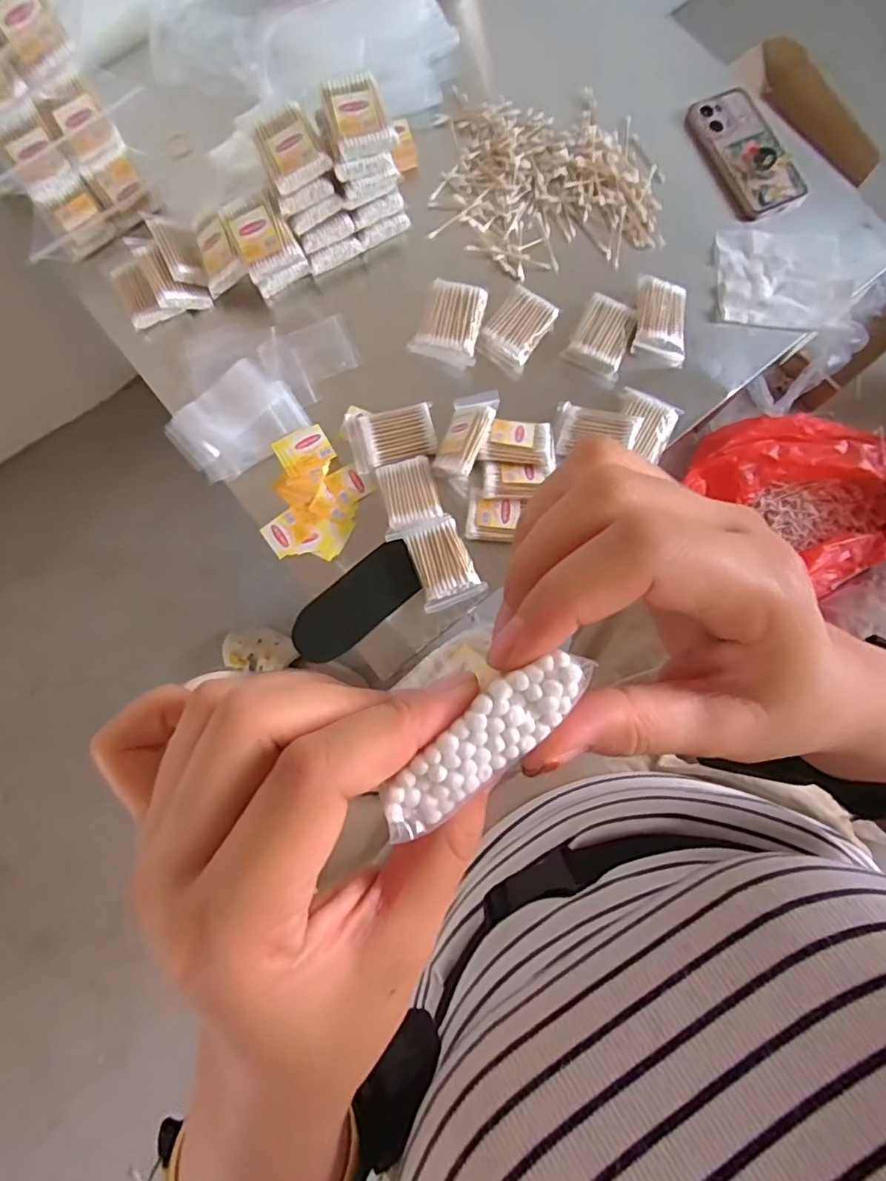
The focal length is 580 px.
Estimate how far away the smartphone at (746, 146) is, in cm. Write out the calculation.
Opposite edges: (711, 96), (779, 211)
Actual size parallel to the image plane: about 15.6 cm
Size in pixels = sqrt((779 - 711)^2 + (211 - 96)^2) = 134 px
Distance from the camera = focal length * actual size / size in pixels = 580 * 15.6 / 134 = 67.5 cm
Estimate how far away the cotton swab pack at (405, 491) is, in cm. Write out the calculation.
Opposite edges: (399, 461), (417, 527)
Actual size parallel to the image plane: about 7.0 cm
Size in pixels = sqrt((417 - 399)^2 + (527 - 461)^2) = 68 px
Distance from the camera = focal length * actual size / size in pixels = 580 * 7.0 / 68 = 59.7 cm
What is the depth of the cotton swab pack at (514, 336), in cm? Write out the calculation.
Opposite edges: (539, 296), (493, 363)
Actual size parallel to the image plane: about 8.8 cm
Size in pixels = sqrt((539 - 493)^2 + (363 - 296)^2) = 81 px
Distance from the camera = focal length * actual size / size in pixels = 580 * 8.8 / 81 = 63.0 cm
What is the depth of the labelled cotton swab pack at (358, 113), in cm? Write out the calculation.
Opposite edges: (344, 79), (367, 157)
Actual size parallel to the image plane: about 7.8 cm
Size in pixels = sqrt((367 - 344)^2 + (157 - 79)^2) = 81 px
Distance from the camera = focal length * actual size / size in pixels = 580 * 7.8 / 81 = 55.9 cm
